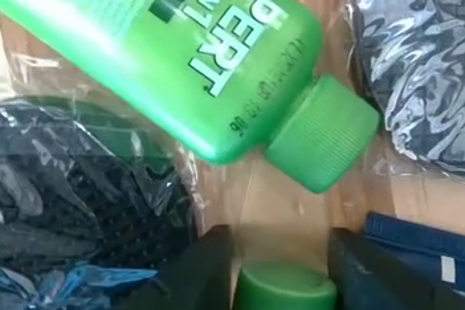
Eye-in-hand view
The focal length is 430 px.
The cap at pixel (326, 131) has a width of 0.016 meters.
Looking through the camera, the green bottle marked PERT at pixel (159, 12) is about 0.077 meters away.
